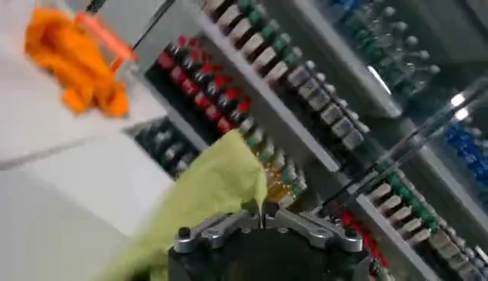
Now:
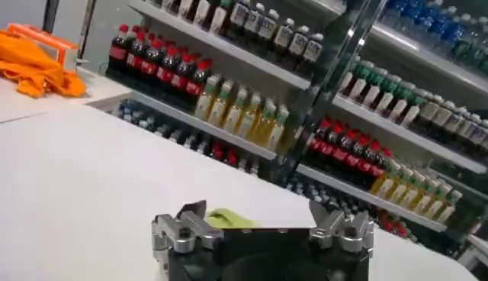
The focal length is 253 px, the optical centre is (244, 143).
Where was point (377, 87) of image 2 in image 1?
[400, 197]
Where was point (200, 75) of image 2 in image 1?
[237, 116]
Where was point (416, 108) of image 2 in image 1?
[429, 231]
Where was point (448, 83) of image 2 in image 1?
[464, 215]
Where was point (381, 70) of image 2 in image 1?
[409, 182]
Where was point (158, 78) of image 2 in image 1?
[194, 102]
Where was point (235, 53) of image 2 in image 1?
[281, 110]
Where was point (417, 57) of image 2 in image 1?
[447, 184]
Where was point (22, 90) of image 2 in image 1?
[66, 99]
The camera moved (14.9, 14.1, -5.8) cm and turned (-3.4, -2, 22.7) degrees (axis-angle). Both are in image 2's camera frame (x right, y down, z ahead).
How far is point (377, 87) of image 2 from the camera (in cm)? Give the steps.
Match in image 1: (400, 197)
Lens distortion: small
Without the rotation = (400, 197) rotated by (3.4, 2, -22.7) degrees = (418, 116)
Parallax in x = 418 - 377 = 41 px
Pixels from centre = 418 - 244 = 174 px
Depth = (focal length * move right - pixels from centre * move ahead) / parallax = (253 * 14.9 - 174 * (-5.8)) / 41 = (3769.7 - (-1009.2)) / 41 = 4778.9 / 41 = 116.6 cm
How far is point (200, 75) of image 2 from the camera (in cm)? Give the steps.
Match in image 1: (237, 116)
Lens distortion: small
Without the rotation = (237, 116) rotated by (3.4, 2, -22.7) degrees = (233, 104)
Parallax in x = 233 - 200 = 33 px
Pixels from centre = 233 - 244 = -11 px
Depth = (focal length * move right - pixels from centre * move ahead) / parallax = (253 * 14.9 - (-11) * (-5.8)) / 33 = (3769.7 - 63.8) / 33 = 3705.9 / 33 = 112.3 cm
